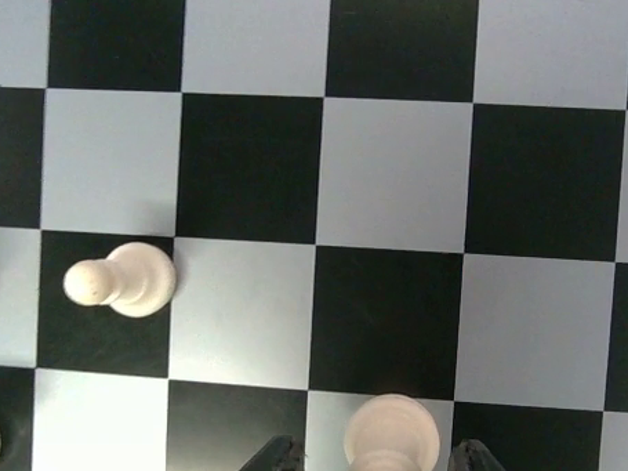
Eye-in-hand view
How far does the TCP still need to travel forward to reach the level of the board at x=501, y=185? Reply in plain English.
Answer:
The along-axis distance from the fingertips to the board at x=501, y=185 works out to 0.040 meters.
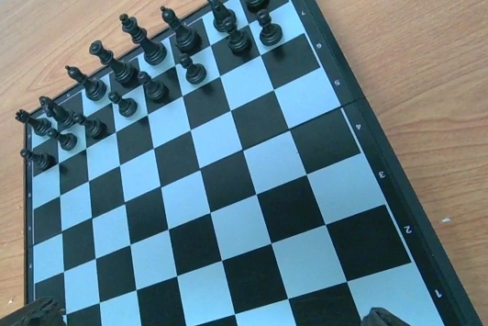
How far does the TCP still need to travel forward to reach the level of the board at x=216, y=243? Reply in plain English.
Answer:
The along-axis distance from the fingertips to the board at x=216, y=243 works out to 0.111 meters.
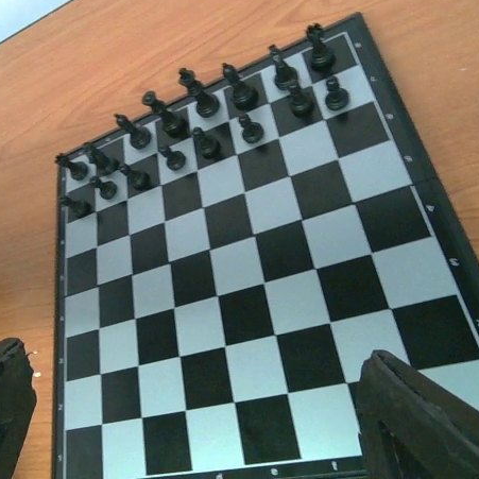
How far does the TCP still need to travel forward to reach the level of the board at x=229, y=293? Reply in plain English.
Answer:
The along-axis distance from the fingertips to the board at x=229, y=293 works out to 0.140 meters.
